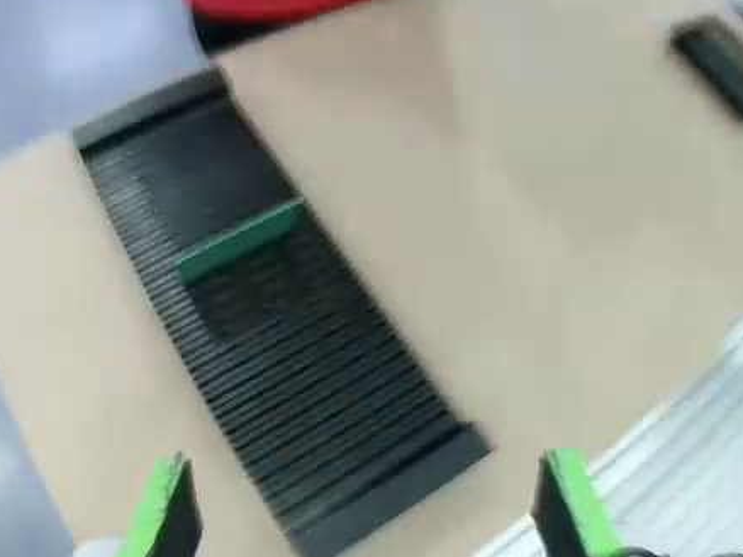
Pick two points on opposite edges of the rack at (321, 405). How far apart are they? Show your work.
Real span ≈ 17.2 cm
Edges: (182, 359), (340, 254)
Span in the image = sqrt((340 - 182)^2 + (359 - 254)^2) = 190 px
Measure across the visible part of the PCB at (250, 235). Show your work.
Real span ≈ 12.8 cm
Edges: (177, 272), (303, 209)
Span in the image = sqrt((303 - 177)^2 + (272 - 209)^2) = 141 px
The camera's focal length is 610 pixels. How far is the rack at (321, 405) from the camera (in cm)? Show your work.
Distance from the camera = focal length * real span / span in the image = 610 * 17.2 / 190 = 55.2 cm
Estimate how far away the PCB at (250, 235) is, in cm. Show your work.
Distance from the camera = focal length * real span / span in the image = 610 * 12.8 / 141 = 55.4 cm
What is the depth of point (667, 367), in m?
0.57
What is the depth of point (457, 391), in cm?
54.3
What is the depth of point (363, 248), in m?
0.59
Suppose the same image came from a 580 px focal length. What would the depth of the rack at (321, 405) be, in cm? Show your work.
Distance from the camera = focal length * real span / span in the image = 580 * 17.2 / 190 = 52.5 cm
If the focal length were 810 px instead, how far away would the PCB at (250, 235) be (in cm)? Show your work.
Distance from the camera = focal length * real span / span in the image = 810 * 12.8 / 141 = 73.5 cm
